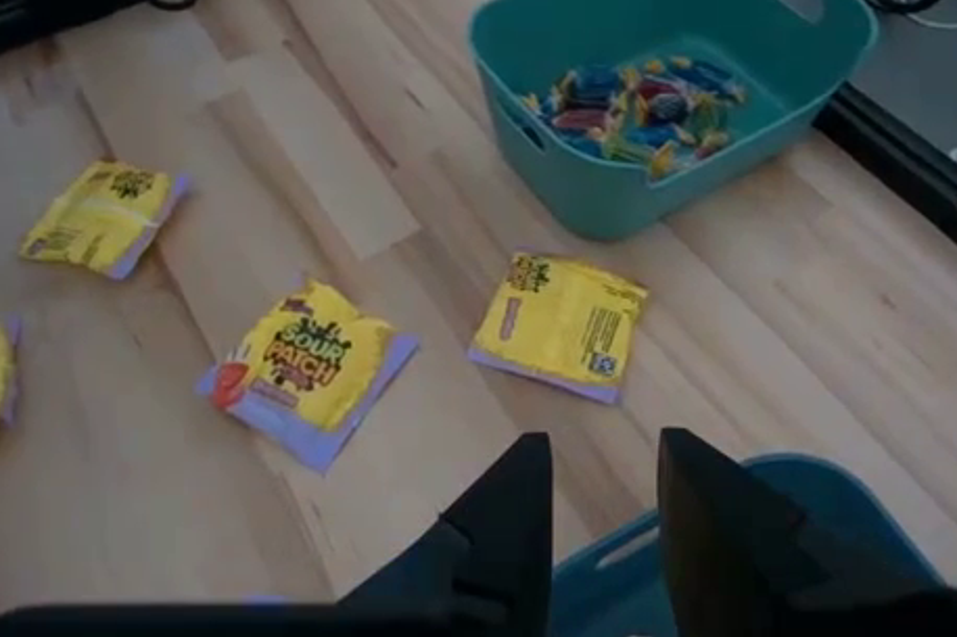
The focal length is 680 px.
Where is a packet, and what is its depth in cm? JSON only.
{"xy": [301, 379], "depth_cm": 33.7}
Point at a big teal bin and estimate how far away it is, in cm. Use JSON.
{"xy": [613, 11], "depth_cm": 42.6}
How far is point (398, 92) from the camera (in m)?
0.456
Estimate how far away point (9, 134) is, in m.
0.440
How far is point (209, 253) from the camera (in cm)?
39.1
